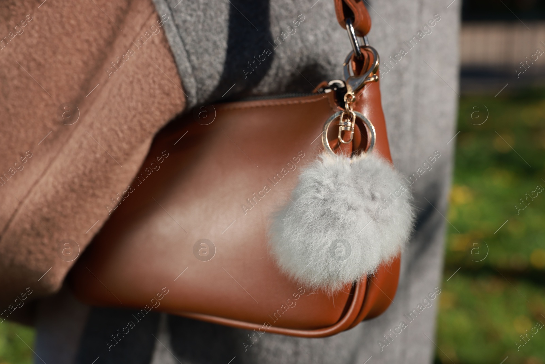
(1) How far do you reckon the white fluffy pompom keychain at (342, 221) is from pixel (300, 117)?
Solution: About 7.9 cm
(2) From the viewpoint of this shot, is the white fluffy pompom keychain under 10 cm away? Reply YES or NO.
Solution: NO
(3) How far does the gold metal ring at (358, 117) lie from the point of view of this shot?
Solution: About 34.1 cm
